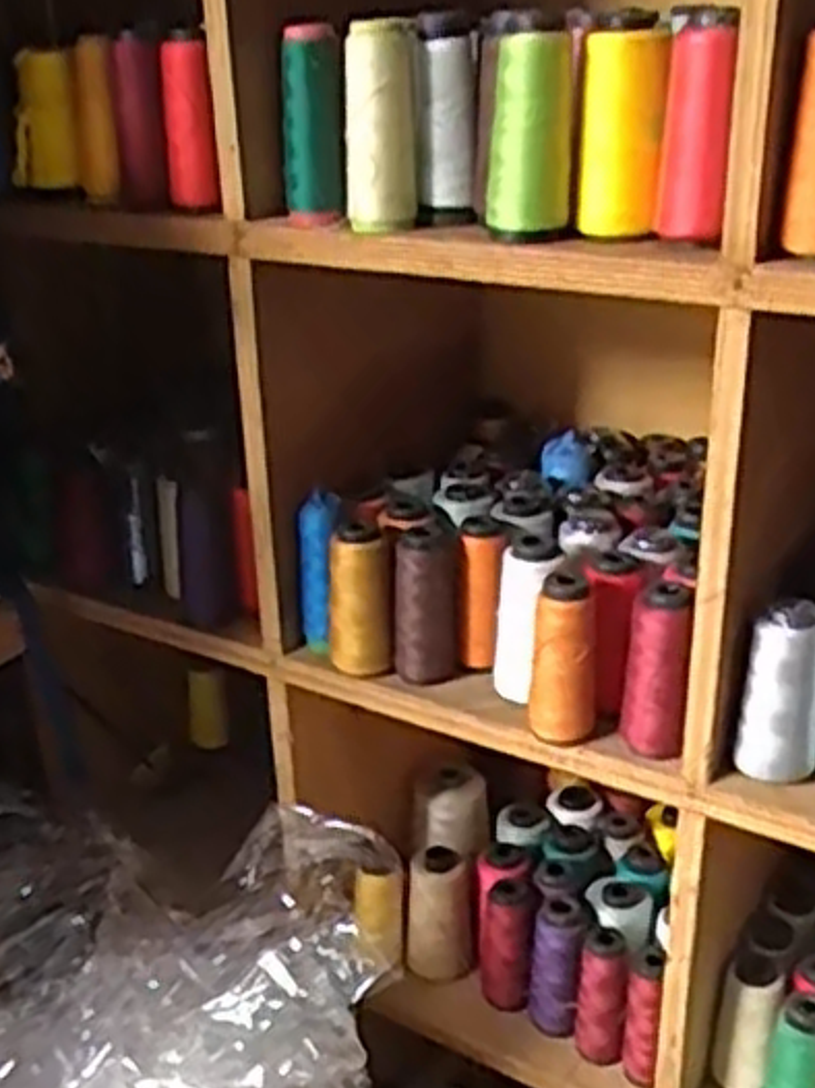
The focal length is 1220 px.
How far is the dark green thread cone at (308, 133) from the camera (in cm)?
74.2
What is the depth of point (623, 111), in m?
0.652
